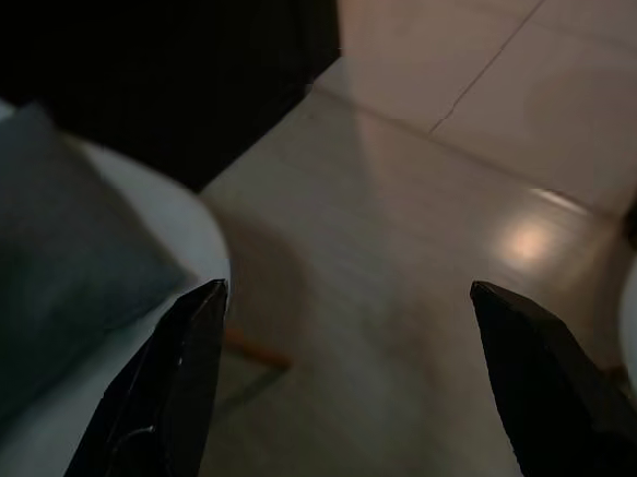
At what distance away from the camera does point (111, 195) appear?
448 mm

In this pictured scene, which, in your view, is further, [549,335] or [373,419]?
[373,419]

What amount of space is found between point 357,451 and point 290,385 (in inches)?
6.48

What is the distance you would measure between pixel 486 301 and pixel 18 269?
1.259 feet

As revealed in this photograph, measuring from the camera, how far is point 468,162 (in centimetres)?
99.2

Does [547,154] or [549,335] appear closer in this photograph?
[549,335]

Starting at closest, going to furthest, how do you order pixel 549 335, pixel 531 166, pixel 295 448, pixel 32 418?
1. pixel 549 335
2. pixel 32 418
3. pixel 295 448
4. pixel 531 166

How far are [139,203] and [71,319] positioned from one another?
0.15 metres

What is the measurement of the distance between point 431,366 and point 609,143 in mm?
636

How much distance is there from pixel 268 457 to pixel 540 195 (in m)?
0.74

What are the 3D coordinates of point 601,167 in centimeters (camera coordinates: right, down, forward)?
(59.7, -15.0, 93.6)

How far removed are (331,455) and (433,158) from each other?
2.150 feet

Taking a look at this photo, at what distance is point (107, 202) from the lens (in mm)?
421

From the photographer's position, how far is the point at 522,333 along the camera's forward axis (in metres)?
0.09

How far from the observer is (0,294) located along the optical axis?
348mm

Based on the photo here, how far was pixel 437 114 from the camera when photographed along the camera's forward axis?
1077 millimetres

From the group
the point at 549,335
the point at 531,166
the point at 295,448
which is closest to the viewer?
the point at 549,335

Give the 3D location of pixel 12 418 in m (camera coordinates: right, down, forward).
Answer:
(-0.259, 0.153, 0.373)

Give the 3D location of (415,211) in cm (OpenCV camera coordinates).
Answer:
(20.7, -5.8, 94.6)

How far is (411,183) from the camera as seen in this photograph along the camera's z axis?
98.4 cm

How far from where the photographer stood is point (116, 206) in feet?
1.41

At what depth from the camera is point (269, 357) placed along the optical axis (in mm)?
799
